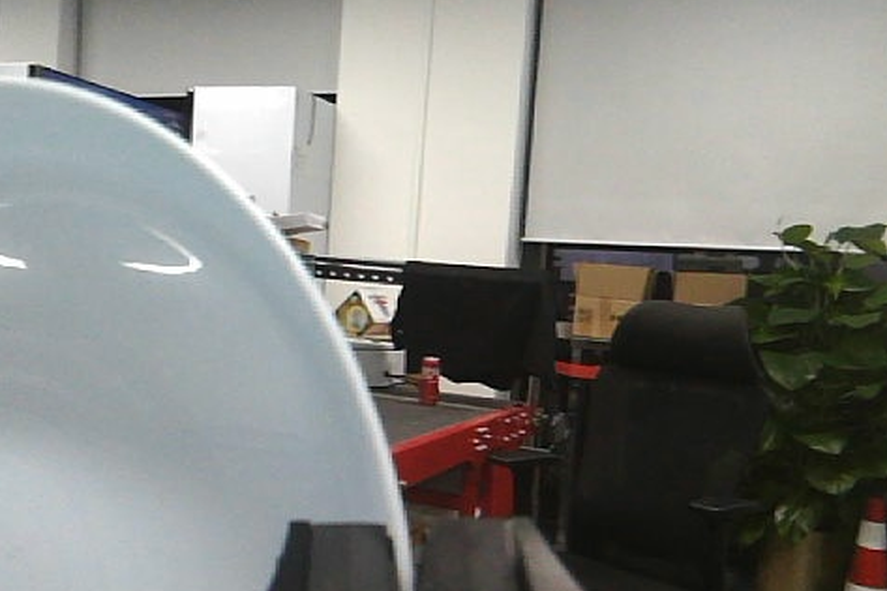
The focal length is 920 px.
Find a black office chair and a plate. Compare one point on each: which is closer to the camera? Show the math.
Black office chair: at (657, 454), depth ≈ 215.6 cm
Plate: at (49, 475), depth ≈ 16.8 cm
Compare the depths: 16.8 < 215.6
Answer: plate
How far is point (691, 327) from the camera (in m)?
2.14
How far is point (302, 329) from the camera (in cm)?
14.8
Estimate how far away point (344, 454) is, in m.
0.14
